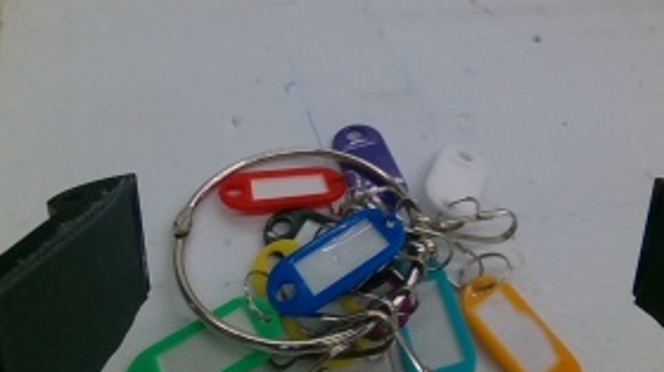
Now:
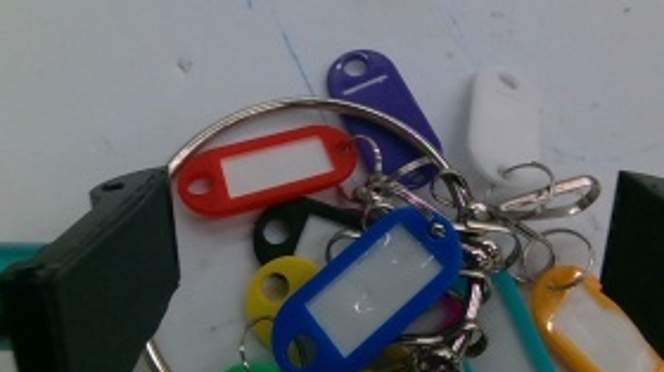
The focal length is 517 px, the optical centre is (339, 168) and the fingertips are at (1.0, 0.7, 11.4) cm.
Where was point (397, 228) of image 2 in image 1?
[363, 220]
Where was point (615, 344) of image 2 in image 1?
[525, 337]
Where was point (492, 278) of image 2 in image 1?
[430, 271]
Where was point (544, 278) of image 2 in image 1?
[473, 282]
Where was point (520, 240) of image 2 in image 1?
[456, 251]
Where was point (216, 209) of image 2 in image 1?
[243, 207]
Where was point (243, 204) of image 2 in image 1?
[262, 206]
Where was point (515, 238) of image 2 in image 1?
[452, 247]
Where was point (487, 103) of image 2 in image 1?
[445, 166]
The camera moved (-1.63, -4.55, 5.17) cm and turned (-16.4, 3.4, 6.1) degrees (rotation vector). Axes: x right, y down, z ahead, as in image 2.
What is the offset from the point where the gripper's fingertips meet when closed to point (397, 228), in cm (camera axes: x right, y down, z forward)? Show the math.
Match in image 1: (363, 220)
Lens distortion: small
With the camera's turn undone = (363, 220) rotated by (16.4, -3.4, -6.1) degrees = (330, 70)
Parallax in y = 70 - 228 = -158 px
Pixels from centre = 70 - 168 = -98 px
Depth = (focal length * move down - pixels from centre * move ahead) / parallax = (517 * (-4.55) - (-98) * 5.17) / (-158) = (-2352.35 - (-506.66)) / (-158) = -1845.69 / (-158) = 11.7 cm
Right of the camera = (x - centre x) * depth / focal length = (397 - 339) * 11.7 / 517 = 1.3 cm
Down from the camera = (y - centre y) * depth / focal length = (228 - 168) * 11.7 / 517 = 1.4 cm
Offset = (right, down, depth) - fingertips = (1.3, 1.4, 11.7) - (1.0, 0.7, 11.4) = (0.3, 0.7, 0.3) cm
Between the fingers? yes
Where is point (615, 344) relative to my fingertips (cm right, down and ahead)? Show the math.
Match in image 1: (525, 337)
Lens distortion: small
With the camera's turn undone = (525, 337) rotated by (16.4, -3.4, -6.1) degrees = (492, 164)
Parallax in y = 164 - 344 = -180 px
Pixels from centre = 164 - 168 = -4 px
Depth = (focal length * move down - pixels from centre * move ahead) / parallax = (517 * (-4.55) - (-4) * 5.17) / (-180) = (-2352.35 - (-20.68)) / (-180) = -2331.67 / (-180) = 13.0 cm
Right of the camera ≈ 7.1 cm
Down from the camera ≈ 4.5 cm
Offset = (right, down, depth) - fingertips = (7.1, 4.5, 13.0) - (1.0, 0.7, 11.4) = (6.1, 3.8, 1.6) cm
Between the fingers? no
